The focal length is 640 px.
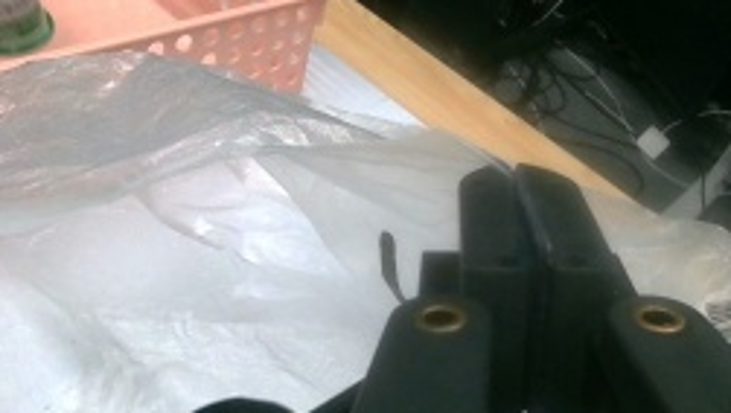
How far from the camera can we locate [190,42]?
0.328m

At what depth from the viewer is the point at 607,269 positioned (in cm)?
7.6

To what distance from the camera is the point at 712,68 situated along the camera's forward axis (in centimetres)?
152.5

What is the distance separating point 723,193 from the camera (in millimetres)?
1465

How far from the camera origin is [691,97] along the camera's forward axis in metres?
1.606

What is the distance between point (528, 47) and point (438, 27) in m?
0.300

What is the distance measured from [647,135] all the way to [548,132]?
283mm

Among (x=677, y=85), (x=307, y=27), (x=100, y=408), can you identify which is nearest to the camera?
(x=100, y=408)

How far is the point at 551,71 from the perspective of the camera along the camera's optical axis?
184.8cm

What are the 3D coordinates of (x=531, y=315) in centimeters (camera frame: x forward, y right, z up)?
(8.1, 2.2, -1.4)

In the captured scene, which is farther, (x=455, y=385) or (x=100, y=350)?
(x=100, y=350)

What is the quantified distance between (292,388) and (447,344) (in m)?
0.213

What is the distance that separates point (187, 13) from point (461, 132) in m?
0.212

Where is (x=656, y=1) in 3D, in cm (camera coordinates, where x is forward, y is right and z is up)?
(169.3, 82.8, 58.7)

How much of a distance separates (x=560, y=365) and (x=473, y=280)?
0.050 ft

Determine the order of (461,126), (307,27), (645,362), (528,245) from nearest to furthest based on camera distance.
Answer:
(645,362)
(528,245)
(307,27)
(461,126)

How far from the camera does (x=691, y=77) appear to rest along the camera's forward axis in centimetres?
160.0

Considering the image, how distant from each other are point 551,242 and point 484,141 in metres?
0.392

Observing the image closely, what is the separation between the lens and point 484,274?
7.9 centimetres

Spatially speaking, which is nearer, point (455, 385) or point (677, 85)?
point (455, 385)

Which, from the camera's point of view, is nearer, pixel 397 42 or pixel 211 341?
pixel 211 341

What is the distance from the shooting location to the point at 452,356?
0.065 m

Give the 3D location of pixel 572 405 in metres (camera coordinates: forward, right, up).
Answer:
(0.078, 0.026, -0.026)
